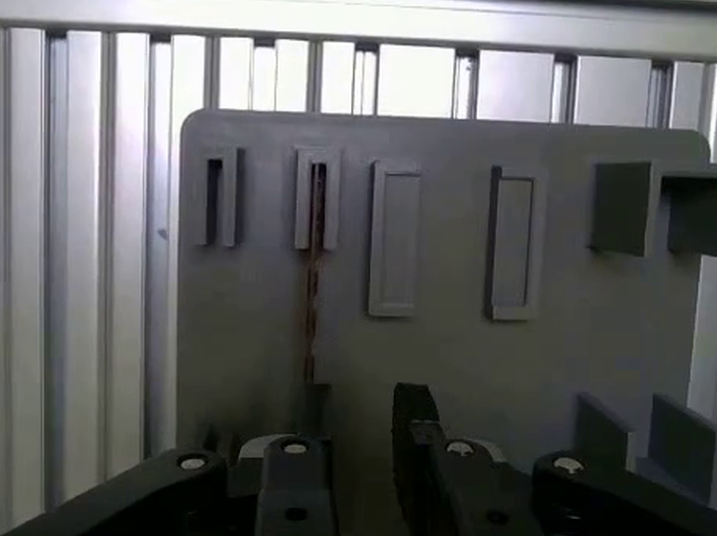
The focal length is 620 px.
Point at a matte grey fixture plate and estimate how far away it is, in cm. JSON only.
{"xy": [607, 334], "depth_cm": 24.6}
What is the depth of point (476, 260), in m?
0.240
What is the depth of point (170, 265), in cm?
24.4
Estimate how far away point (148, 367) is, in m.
0.249
